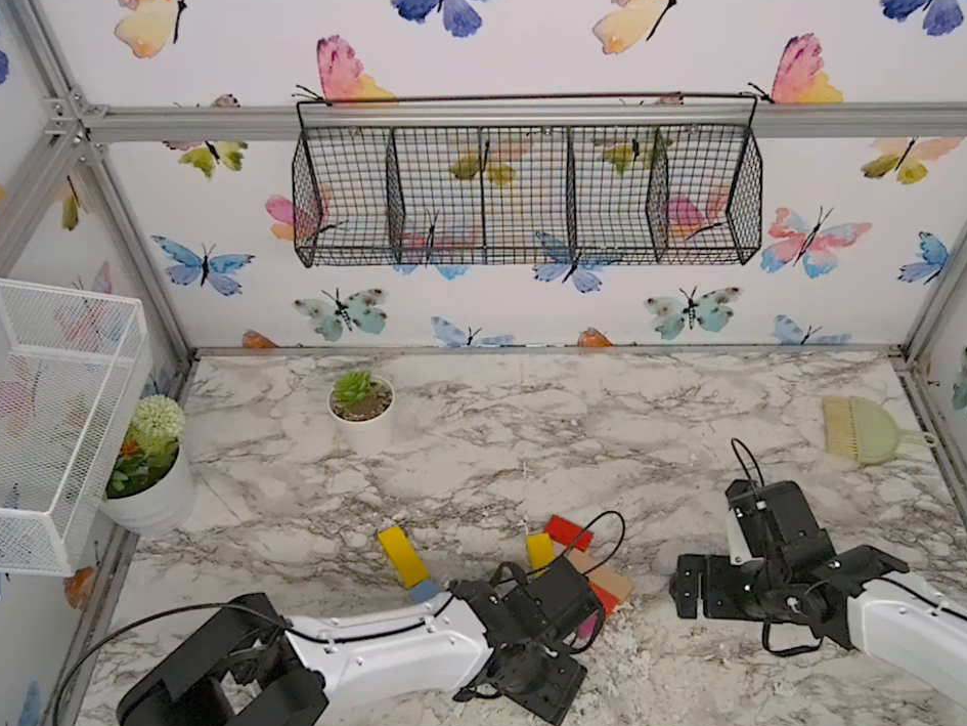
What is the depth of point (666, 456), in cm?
110.7
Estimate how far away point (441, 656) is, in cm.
57.1
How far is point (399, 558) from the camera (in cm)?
99.5
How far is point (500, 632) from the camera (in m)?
0.637
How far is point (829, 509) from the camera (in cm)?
105.5
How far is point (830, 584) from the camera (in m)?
0.622
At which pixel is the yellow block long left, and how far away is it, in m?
(413, 572), 0.983 m
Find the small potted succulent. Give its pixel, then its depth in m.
(361, 401), 1.058 m
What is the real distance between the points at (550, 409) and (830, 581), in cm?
59.7
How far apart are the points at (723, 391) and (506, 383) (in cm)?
33.6
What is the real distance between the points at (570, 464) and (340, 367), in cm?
40.3
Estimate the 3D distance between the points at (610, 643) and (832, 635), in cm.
33.8
